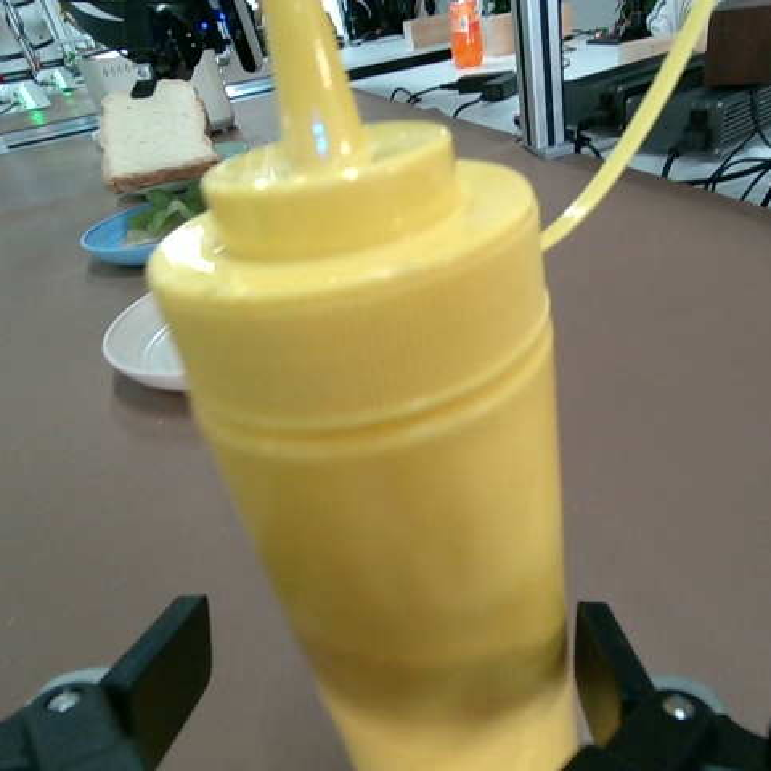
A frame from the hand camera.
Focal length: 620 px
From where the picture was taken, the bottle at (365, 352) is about 7.8 centimeters away.
